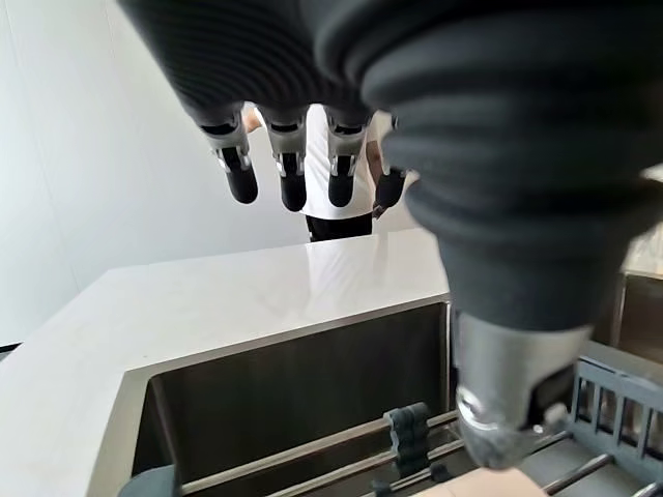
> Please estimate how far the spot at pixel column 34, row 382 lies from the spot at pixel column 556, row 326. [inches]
Roughly 16.6 in.
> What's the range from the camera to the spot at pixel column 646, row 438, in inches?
Looks like 9.5 in.
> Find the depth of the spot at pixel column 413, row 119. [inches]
2.2 in from the camera.
